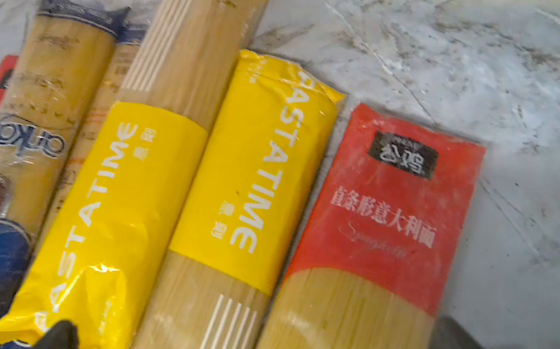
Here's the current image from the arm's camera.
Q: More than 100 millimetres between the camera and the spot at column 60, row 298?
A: Yes.
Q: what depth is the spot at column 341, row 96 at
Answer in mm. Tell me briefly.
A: Around 309 millimetres.
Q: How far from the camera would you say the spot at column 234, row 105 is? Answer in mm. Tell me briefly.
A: Maybe 304 millimetres.
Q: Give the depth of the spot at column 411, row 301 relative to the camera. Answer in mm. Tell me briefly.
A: I'd say 244 millimetres.
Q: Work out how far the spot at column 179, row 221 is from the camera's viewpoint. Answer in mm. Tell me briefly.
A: The depth is 284 millimetres.
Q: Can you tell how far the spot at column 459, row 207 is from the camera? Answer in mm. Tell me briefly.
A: It's roughly 261 millimetres from the lens.
